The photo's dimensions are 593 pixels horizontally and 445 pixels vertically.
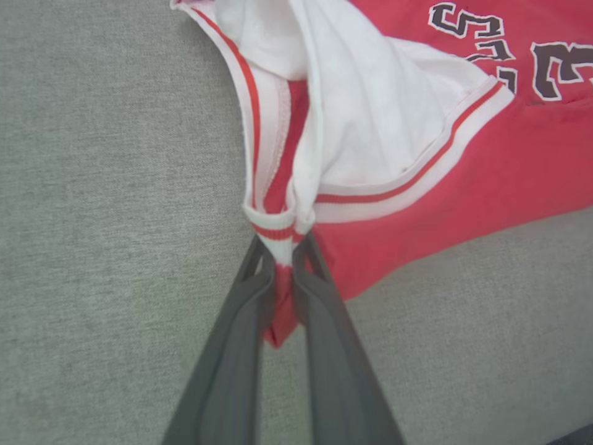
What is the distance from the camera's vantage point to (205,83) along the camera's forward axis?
168 mm

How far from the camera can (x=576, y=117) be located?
193mm

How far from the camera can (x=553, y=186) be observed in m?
0.180

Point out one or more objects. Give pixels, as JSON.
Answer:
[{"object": "garment", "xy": [397, 167]}]

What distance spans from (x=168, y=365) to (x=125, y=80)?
0.149 m

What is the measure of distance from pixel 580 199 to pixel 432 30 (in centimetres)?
14.5

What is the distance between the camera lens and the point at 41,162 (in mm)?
145

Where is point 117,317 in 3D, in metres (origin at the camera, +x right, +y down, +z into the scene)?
(-0.080, 0.043, 0.135)

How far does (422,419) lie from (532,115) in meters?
0.194

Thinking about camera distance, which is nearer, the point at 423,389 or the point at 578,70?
the point at 423,389

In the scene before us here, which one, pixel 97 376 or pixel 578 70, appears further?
pixel 578 70

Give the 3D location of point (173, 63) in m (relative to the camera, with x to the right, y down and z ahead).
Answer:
(-0.070, -0.091, 0.169)

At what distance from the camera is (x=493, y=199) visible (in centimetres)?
17.1

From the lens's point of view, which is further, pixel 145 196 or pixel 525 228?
pixel 525 228

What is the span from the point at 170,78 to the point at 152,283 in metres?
0.112

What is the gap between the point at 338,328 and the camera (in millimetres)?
67

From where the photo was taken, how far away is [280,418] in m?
0.142

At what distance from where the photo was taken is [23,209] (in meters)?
0.139
